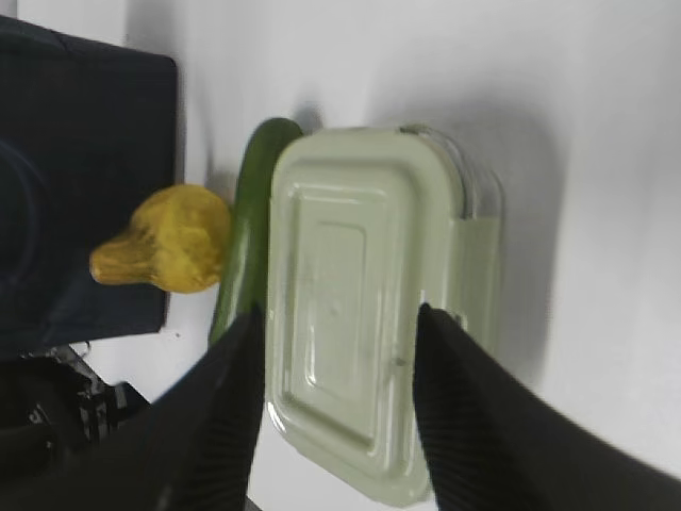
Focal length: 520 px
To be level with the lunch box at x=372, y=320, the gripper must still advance 0.058 m.
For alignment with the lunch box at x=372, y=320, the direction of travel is right.
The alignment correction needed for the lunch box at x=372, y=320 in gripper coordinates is 0.013 m right and 0.032 m down.
